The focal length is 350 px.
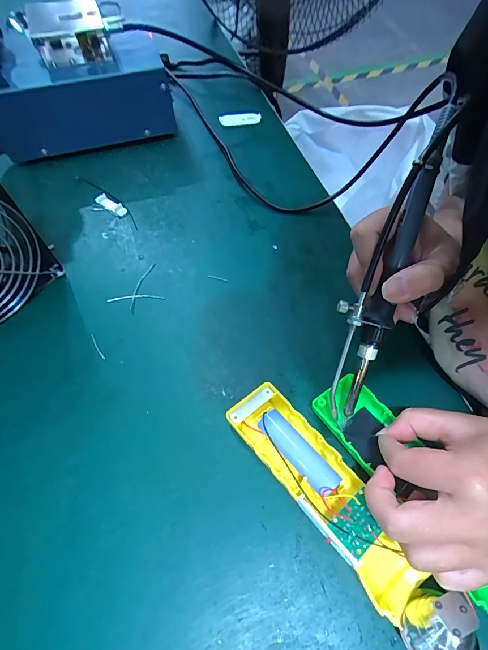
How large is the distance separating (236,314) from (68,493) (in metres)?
0.184

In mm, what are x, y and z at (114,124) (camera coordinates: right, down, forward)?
(-152, -239, 470)

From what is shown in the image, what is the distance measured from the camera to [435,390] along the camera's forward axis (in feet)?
0.898

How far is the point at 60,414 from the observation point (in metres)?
0.277

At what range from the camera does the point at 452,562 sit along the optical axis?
16.0 cm

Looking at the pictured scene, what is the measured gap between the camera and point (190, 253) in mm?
353

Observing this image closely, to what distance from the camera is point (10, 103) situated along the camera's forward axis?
388 millimetres

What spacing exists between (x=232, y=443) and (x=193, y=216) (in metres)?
0.234

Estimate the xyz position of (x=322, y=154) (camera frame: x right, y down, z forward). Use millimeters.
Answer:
(186, -382, 827)

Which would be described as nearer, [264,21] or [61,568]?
[61,568]

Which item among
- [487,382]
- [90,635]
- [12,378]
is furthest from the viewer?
[12,378]

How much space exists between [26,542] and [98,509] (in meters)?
0.045

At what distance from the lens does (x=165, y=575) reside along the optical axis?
0.216 metres

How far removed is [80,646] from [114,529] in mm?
62

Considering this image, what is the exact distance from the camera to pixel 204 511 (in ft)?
0.770

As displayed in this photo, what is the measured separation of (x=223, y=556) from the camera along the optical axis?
219 millimetres

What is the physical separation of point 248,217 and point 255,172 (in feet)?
0.233

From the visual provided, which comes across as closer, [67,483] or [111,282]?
[67,483]

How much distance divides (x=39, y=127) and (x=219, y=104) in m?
0.205

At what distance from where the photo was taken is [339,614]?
19.8cm

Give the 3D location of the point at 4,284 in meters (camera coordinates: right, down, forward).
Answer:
(-0.186, -0.029, 0.303)

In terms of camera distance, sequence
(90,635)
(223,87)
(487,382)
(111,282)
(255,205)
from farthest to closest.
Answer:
(223,87) → (255,205) → (111,282) → (487,382) → (90,635)

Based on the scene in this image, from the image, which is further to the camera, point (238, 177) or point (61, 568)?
point (238, 177)
